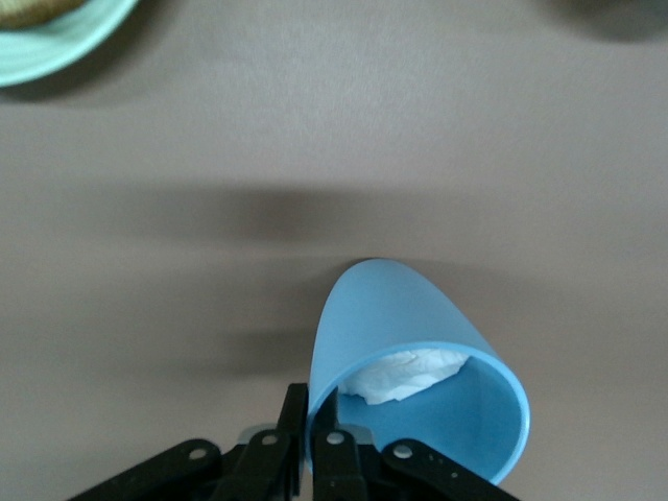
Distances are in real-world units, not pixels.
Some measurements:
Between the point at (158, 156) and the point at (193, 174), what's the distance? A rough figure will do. 2 centimetres.
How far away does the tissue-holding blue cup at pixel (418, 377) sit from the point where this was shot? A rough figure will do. 20 centimetres.
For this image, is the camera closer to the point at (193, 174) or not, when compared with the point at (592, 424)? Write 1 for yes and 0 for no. 1
